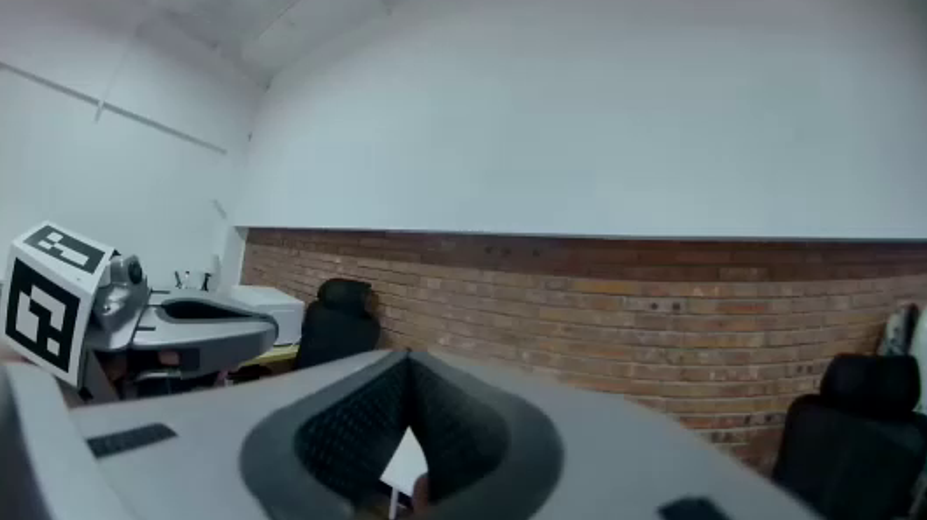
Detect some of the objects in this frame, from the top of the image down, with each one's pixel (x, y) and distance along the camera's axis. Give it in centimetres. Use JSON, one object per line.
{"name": "white box", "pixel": [288, 310], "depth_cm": 125.6}
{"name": "black office chair", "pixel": [339, 324], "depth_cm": 119.7}

